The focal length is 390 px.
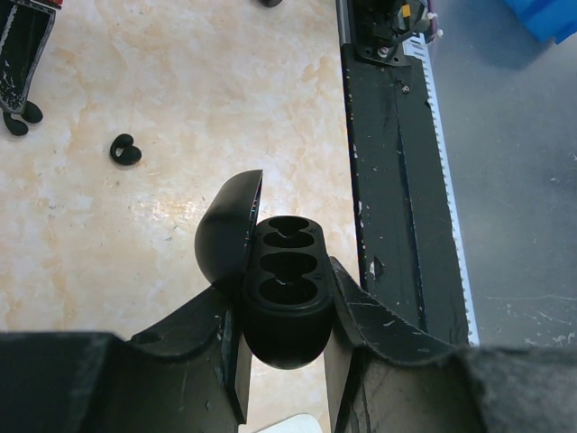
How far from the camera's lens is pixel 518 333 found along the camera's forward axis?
0.42 metres

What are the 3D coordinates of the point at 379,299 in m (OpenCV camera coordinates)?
(0.087, 0.079, 0.373)

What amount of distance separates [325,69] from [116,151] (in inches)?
9.78

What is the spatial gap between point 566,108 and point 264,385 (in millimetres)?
615

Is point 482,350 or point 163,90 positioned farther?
point 163,90

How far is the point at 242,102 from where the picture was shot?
1.269 ft

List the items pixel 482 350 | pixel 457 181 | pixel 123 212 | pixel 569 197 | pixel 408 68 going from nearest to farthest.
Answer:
pixel 482 350
pixel 123 212
pixel 457 181
pixel 408 68
pixel 569 197

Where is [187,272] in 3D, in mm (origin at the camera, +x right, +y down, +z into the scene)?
(-82, 45, 314)

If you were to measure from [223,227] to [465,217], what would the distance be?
41.0 cm

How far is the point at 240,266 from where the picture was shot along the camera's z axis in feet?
0.32

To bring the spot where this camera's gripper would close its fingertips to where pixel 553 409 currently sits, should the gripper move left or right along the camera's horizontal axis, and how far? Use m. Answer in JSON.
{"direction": "right", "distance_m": 0.022}

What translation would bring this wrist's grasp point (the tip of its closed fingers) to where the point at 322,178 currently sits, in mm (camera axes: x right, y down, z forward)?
(35, -58, 245)

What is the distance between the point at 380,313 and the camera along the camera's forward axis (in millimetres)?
90

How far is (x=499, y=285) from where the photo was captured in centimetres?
43.2

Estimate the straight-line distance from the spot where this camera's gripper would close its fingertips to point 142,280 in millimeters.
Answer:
190

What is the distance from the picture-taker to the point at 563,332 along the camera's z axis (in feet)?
1.46

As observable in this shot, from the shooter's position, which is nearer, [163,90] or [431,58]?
[163,90]

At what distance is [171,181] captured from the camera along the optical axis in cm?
33.3

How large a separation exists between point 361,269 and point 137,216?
211mm

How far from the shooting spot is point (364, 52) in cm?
46.3

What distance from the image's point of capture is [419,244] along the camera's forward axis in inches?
16.00

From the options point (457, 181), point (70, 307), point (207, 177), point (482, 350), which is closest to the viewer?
point (482, 350)

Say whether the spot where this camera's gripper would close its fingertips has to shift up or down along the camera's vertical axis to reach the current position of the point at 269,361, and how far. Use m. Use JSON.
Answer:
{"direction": "down", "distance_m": 0.017}

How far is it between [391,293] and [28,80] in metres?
0.35

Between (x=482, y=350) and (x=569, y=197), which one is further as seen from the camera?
(x=569, y=197)

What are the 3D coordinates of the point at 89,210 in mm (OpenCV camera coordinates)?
(-155, -5, 301)

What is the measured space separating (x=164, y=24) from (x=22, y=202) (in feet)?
0.71
